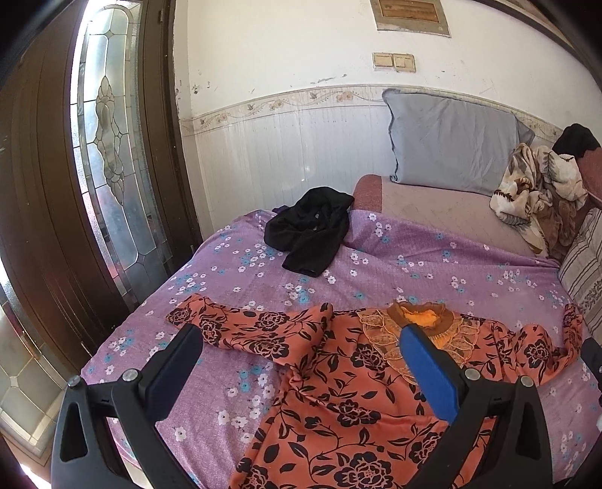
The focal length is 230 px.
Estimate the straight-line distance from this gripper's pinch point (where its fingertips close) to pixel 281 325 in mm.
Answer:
346

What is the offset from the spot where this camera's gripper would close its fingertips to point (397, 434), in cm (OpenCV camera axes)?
(14.0, 21.8, 10.9)

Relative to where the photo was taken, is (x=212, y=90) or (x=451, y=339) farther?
(x=212, y=90)

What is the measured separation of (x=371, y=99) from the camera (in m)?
0.740

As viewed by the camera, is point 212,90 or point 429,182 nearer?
point 429,182

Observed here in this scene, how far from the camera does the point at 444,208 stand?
2.089 feet

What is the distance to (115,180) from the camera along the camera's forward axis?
702mm

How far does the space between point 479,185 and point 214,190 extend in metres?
1.288

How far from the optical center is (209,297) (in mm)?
590

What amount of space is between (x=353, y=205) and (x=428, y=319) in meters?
0.467

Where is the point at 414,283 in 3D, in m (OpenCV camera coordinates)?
(0.307, 0.067, 0.568)

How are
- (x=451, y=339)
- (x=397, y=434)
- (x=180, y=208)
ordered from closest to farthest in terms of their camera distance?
(x=397, y=434), (x=451, y=339), (x=180, y=208)

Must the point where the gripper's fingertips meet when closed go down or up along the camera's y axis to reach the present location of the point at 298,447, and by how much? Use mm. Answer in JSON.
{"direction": "down", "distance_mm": 224}

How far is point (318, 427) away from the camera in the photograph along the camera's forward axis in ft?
0.896

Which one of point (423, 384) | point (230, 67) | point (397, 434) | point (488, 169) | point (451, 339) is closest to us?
point (423, 384)

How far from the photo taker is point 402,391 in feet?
1.006

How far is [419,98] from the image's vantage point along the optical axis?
612mm

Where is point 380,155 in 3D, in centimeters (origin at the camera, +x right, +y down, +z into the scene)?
(33.3, -42.9, 84.6)

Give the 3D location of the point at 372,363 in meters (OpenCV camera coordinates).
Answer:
(0.127, 0.184, 0.367)

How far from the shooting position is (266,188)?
1.105 m

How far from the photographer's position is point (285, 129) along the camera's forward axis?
0.921m

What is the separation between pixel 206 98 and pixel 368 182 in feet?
3.096

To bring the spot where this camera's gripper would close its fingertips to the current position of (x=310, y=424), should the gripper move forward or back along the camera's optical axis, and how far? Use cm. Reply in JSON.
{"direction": "forward", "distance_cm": 14.8}

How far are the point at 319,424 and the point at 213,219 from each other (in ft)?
4.150

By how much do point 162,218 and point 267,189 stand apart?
0.554m

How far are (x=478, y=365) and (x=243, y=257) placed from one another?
0.720m

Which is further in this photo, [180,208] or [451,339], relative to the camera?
[180,208]
